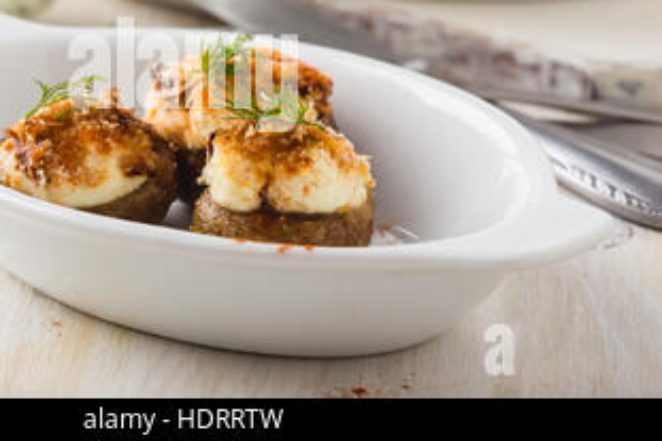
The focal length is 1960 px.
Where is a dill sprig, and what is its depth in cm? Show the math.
Location: (273, 109)
Edge pixels: (224, 107), (324, 128)
Span in pixels = √((324 - 224)² + (128 - 107)²) = 102 px
Real span ≈ 2.3 cm
Depth = focal length · real span / span in pixels = 1960 · 2.3 / 102 = 44.2 cm
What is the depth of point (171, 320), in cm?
41.8
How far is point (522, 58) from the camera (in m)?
0.576
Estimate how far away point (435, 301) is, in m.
0.403
